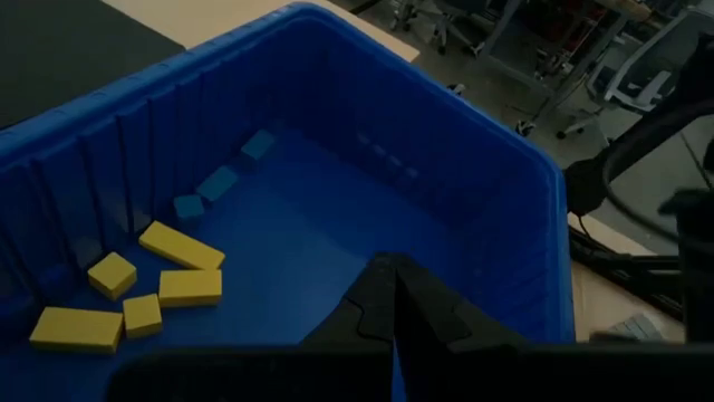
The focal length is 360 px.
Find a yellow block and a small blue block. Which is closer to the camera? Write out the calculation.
Yellow block: pixel (167, 241), depth ≈ 39.8 cm
Small blue block: pixel (259, 144), depth ≈ 53.5 cm
Comparison: 39.8 < 53.5
Answer: yellow block
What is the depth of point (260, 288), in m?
0.420
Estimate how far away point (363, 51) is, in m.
0.501
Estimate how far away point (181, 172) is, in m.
0.407
